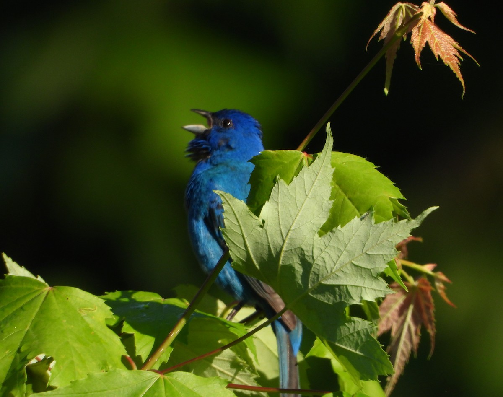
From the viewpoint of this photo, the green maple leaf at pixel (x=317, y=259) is 32 cm away.
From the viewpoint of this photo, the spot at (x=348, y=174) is 35 cm away.
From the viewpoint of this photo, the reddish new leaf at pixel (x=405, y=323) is 44 cm away.
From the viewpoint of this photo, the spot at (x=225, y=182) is 64 cm away.
